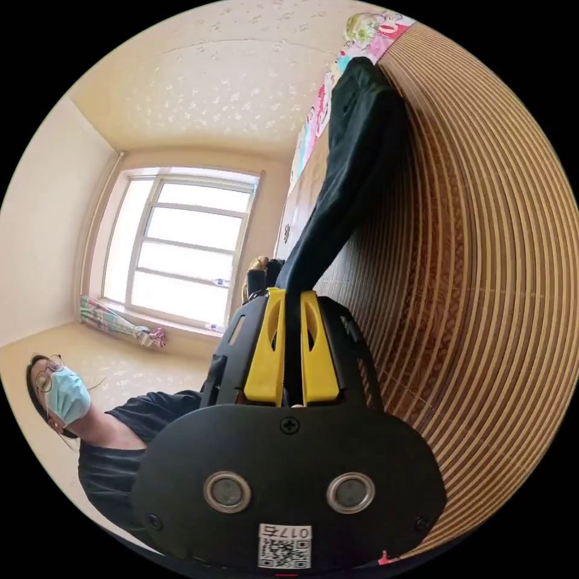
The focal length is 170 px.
Depth of the spot at pixel column 307, row 169 from the viewer?
[a] 0.6 ft [b] 2.1 ft [c] 1.1 ft [d] 3.9 ft
Answer: [b]
How far is the spot at pixel column 219, row 190 from the spot at pixel column 204, row 204?
[a] 0.4 ft [b] 1.6 ft [c] 0.8 ft [d] 0.2 ft
Answer: [c]
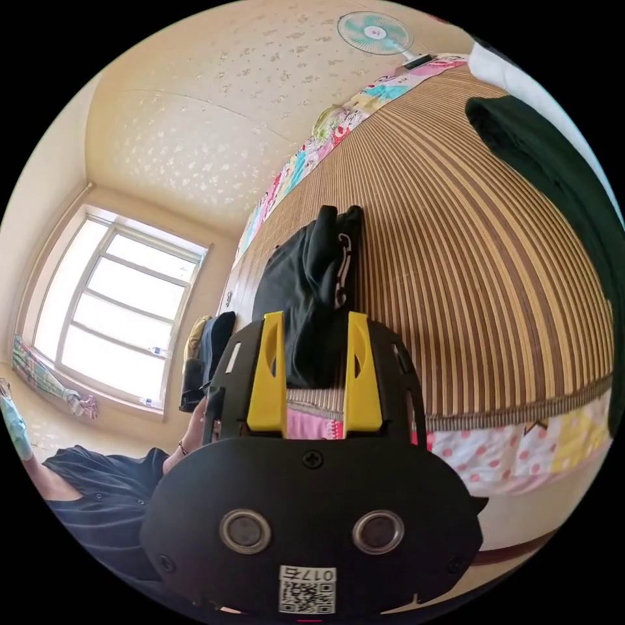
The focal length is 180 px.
Depth of the spot at pixel column 448, row 225 from the viewer?
[a] 0.3 ft [b] 0.5 ft
Answer: [b]
How far is the spot at pixel column 422, row 182 from the spot at pixel column 172, row 228?
[a] 7.9 ft [b] 71.4 ft [c] 34.3 ft [d] 16.5 ft
Answer: [a]
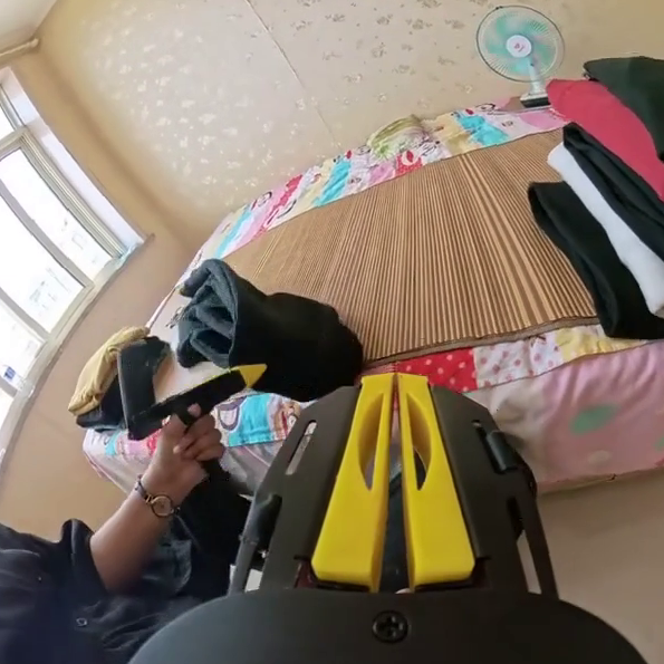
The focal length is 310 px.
Depth of the spot at pixel column 522, row 137 from the viewer?
[a] 1.4 ft [b] 9.6 ft [c] 2.7 ft [d] 5.1 ft
Answer: [c]
How far is the spot at pixel column 617, row 214 from the spot at pixel column 465, row 228?
[a] 2.2 ft [b] 1.0 ft
Answer: [b]
